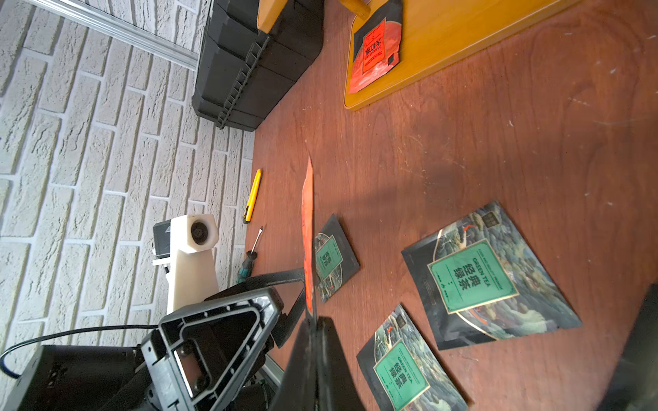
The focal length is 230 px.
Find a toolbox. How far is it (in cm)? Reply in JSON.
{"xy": [252, 63], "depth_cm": 45.3}
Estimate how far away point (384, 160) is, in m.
0.263
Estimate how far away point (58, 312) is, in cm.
49.9
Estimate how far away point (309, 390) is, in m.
0.061
